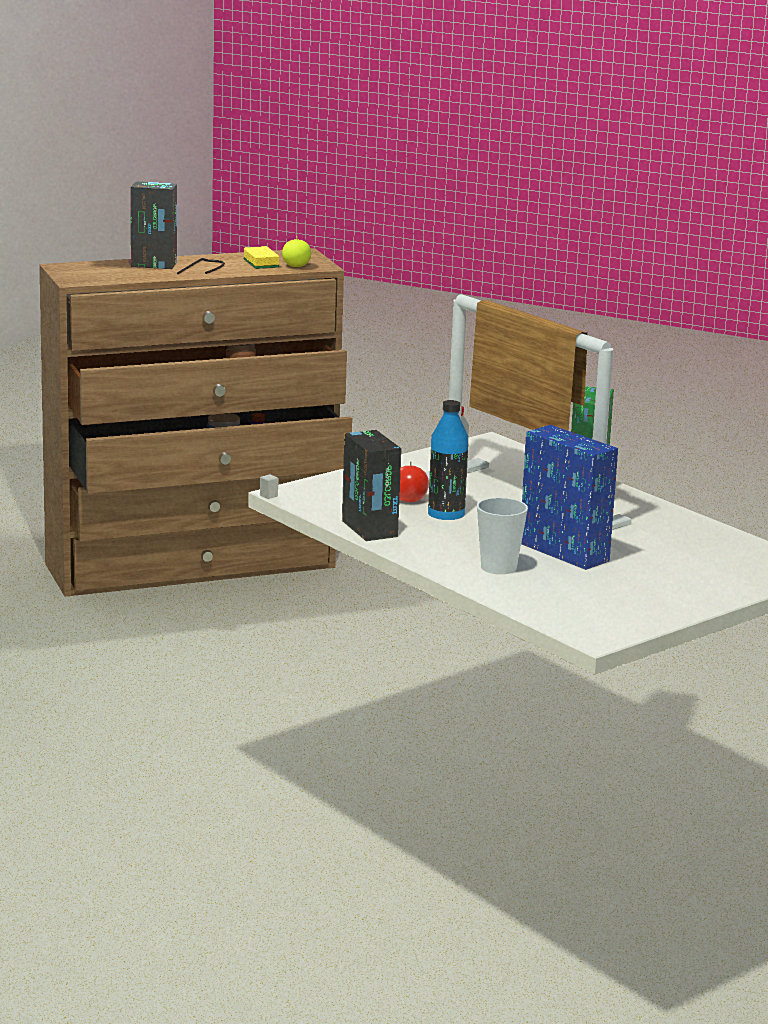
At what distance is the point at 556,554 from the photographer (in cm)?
376.5

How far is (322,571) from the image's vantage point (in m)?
5.35

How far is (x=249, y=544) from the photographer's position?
17.254ft

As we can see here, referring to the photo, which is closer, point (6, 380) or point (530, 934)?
point (530, 934)

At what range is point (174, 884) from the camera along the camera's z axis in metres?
3.98

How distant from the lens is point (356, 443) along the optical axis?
12.451 feet

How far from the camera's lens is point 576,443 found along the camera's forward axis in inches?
145.86

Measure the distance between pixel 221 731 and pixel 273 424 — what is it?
2.630ft

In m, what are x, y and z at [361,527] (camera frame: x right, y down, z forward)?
(-0.038, 0.026, 3.819)

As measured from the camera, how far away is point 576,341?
12.481ft

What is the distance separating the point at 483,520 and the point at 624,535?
0.33 meters

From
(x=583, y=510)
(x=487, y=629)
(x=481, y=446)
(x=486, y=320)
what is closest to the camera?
(x=583, y=510)

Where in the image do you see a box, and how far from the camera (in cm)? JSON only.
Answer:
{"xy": [569, 496], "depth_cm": 371.3}

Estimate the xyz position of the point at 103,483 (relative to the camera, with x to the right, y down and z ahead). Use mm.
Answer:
(-611, -62, 4931)

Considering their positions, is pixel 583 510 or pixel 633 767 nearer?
pixel 583 510

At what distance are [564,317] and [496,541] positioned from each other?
12.782 ft

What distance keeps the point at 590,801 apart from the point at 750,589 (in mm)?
802

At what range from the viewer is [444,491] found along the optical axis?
3899mm
